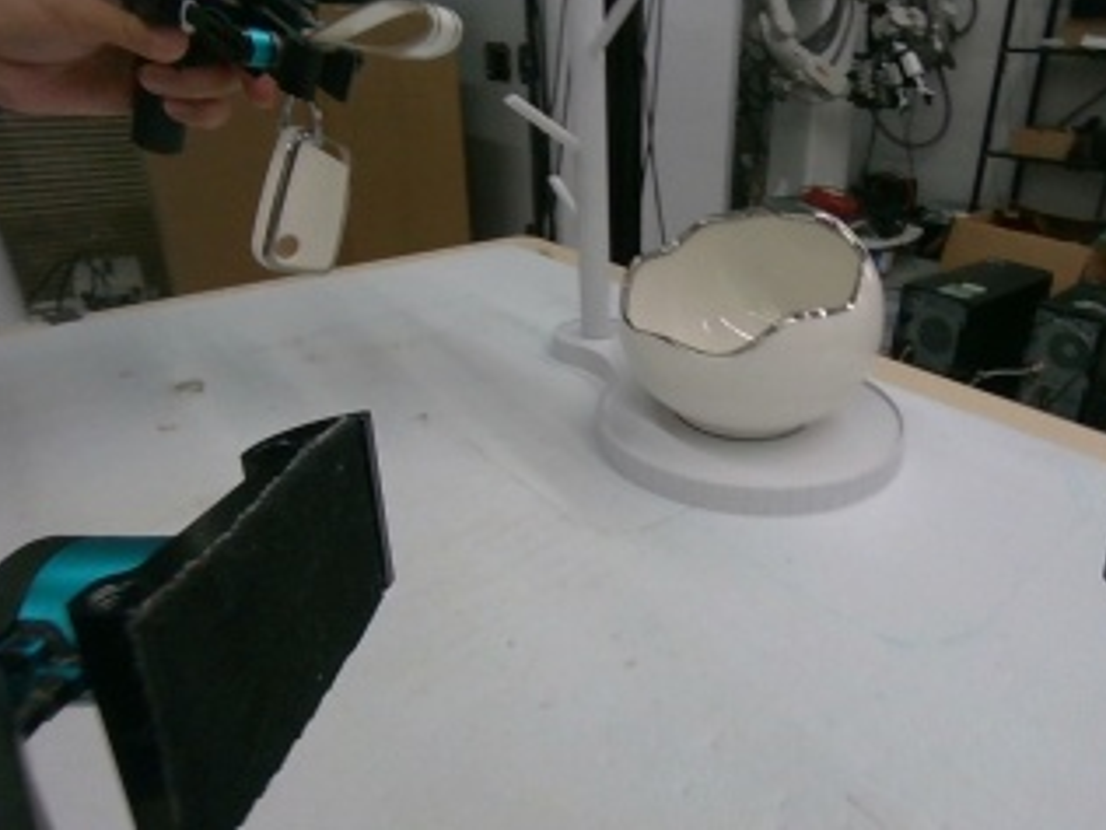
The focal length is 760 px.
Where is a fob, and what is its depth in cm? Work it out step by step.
Position in the image: (299, 201)
Endpoints: (286, 271), (324, 129)
Span in pixels = √((324 - 286)² + (271 - 129)²) = 147 px
True span ≈ 6.7 cm
Distance = focal length × true span / span in pixels = 760 × 6.7 / 147 = 34.6 cm
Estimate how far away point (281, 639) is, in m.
0.071
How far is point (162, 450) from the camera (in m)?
0.395
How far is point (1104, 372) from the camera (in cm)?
163.3
